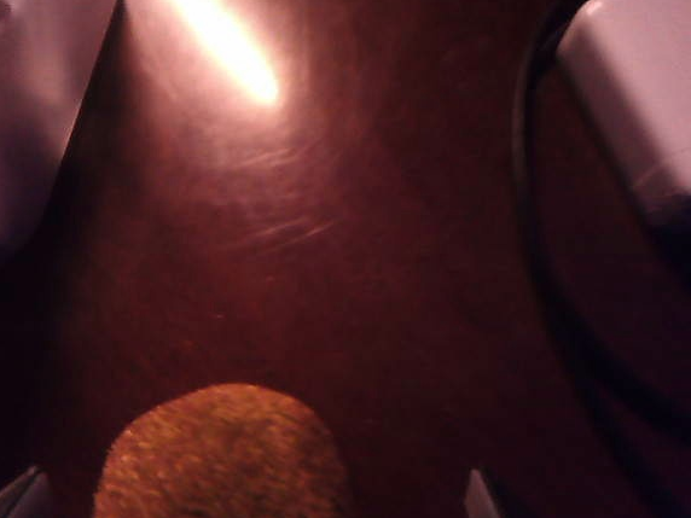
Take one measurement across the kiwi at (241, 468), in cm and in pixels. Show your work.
True size ≈ 5.2 cm
Endpoints: (103, 468), (343, 468)
Size in pixels = 343 − 103 = 240 px
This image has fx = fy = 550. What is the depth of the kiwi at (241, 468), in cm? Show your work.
Depth = focal length × true size ÷ size in pixels = 550 × 5.2 ÷ 240 = 11.9 cm
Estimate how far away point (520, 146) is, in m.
0.19
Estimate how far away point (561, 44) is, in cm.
19.7
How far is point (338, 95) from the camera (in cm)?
20.0
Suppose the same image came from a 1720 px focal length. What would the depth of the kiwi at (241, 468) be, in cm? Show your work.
Depth = focal length × true size ÷ size in pixels = 1720 × 5.2 ÷ 240 = 37.3 cm
